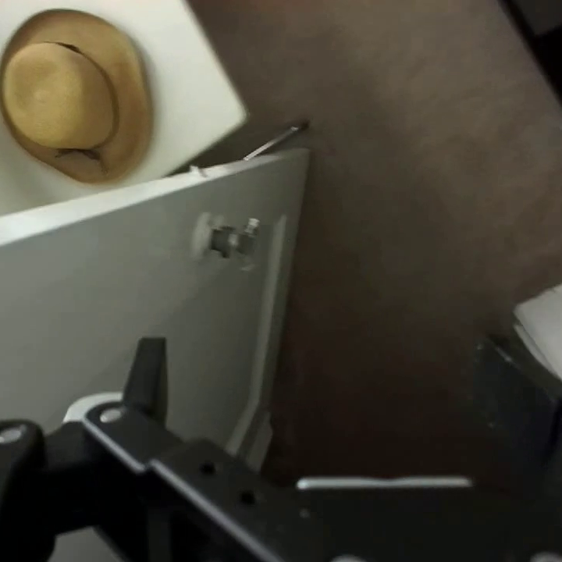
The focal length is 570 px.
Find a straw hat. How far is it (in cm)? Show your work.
Location: (73, 92)
Endpoints: (2, 110), (144, 83)
Apparent size = sqrt((144 - 2)^2 + (110 - 83)^2) = 145 px
True size: about 26.0 cm
Distance = focal length * true size / apparent size = 570 * 26.0 / 145 = 102.2 cm
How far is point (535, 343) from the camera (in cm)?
127.0
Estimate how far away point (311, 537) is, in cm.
7.4
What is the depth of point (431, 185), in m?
1.456
